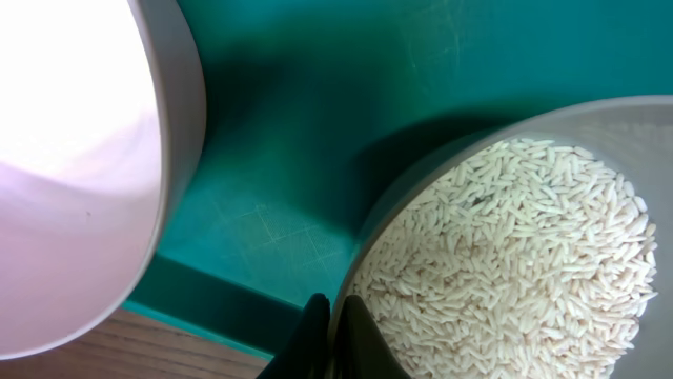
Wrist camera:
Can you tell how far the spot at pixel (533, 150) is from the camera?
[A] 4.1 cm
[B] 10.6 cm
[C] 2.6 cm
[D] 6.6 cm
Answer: B
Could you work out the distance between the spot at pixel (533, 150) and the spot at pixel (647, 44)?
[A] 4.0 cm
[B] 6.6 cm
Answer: A
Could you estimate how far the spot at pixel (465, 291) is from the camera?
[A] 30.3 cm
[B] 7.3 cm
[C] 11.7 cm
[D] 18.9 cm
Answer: C
